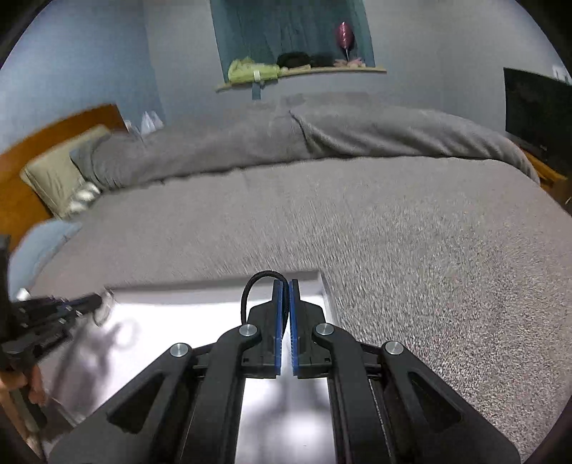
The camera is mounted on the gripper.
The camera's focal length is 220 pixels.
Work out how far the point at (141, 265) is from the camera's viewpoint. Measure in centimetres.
30.2
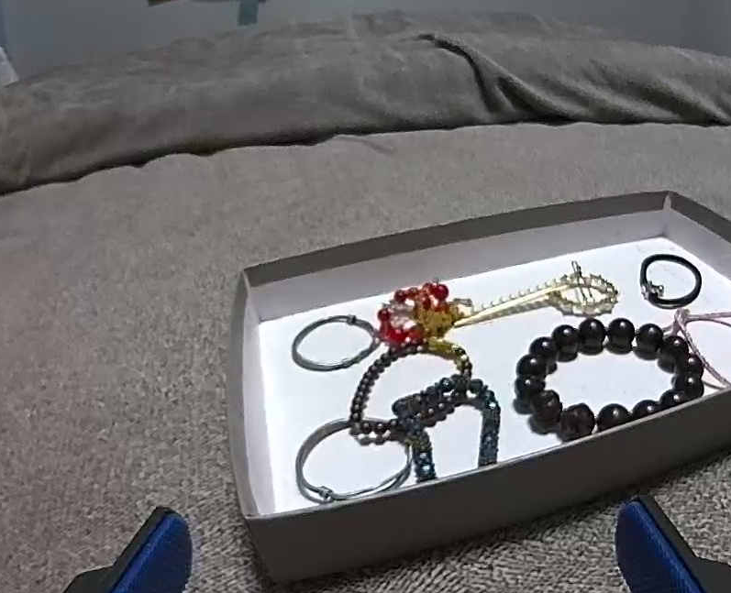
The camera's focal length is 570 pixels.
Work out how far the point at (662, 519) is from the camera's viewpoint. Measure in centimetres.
9.0
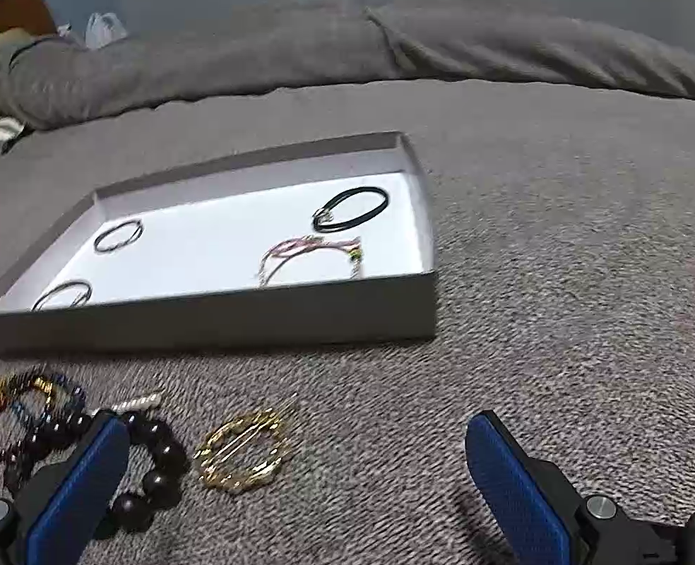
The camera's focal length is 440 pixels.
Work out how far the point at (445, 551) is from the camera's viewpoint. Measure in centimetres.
11.3
